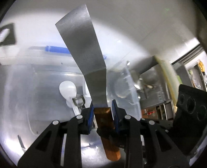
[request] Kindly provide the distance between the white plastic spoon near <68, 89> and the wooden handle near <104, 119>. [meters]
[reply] 0.226 m
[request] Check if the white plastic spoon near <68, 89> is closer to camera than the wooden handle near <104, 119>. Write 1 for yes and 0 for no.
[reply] 0
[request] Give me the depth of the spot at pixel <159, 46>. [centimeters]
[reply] 28.6 cm
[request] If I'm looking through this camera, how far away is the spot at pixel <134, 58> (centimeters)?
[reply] 36.6 cm
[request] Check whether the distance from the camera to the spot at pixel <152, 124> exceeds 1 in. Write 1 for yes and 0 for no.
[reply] 1
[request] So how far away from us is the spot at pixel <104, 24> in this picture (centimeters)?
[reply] 18.3 cm
